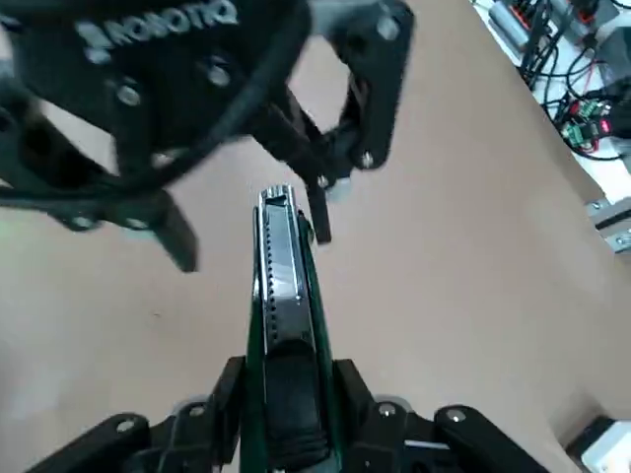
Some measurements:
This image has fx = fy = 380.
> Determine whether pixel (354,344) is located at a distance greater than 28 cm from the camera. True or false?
true
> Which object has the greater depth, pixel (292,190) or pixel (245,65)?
pixel (292,190)
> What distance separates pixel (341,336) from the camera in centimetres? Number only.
54.4
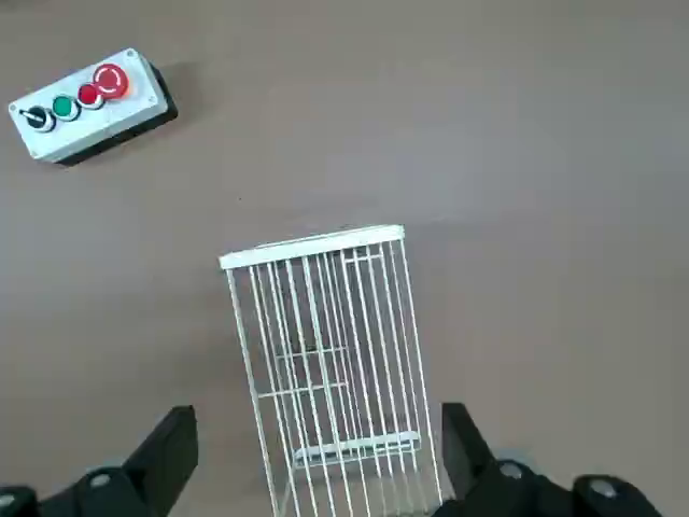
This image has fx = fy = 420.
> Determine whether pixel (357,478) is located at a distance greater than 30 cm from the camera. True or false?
true
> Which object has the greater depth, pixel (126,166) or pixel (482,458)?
pixel (126,166)
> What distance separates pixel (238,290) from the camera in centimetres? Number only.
57.6
